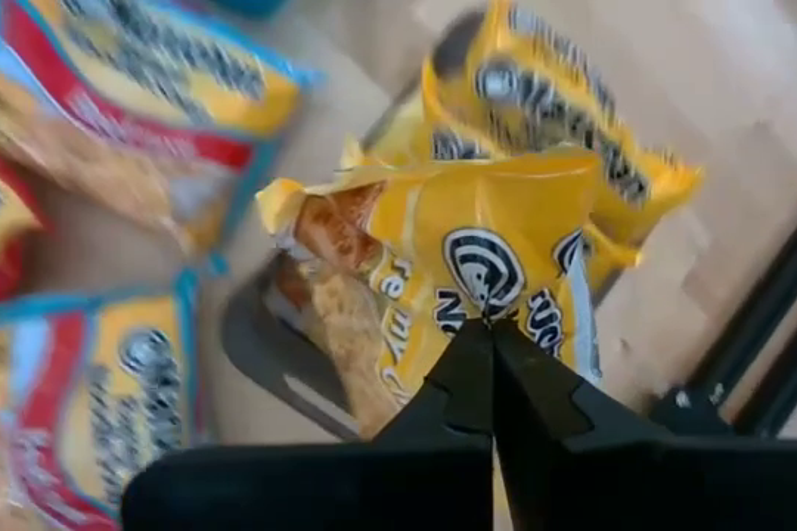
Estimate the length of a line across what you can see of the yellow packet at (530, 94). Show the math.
Actual span ≈ 13.1 cm
Opposite edges: (448, 33), (677, 203)
Span in pixels = √((677 − 448)² + (203 − 33)²) = 285 px
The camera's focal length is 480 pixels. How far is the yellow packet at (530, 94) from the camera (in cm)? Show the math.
Depth = focal length × actual span / span in pixels = 480 × 13.1 / 285 = 22.1 cm
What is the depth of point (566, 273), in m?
0.109
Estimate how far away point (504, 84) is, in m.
0.215
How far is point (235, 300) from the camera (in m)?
0.272
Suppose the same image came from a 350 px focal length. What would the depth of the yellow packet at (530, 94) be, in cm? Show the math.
Depth = focal length × actual span / span in pixels = 350 × 13.1 / 285 = 16.1 cm
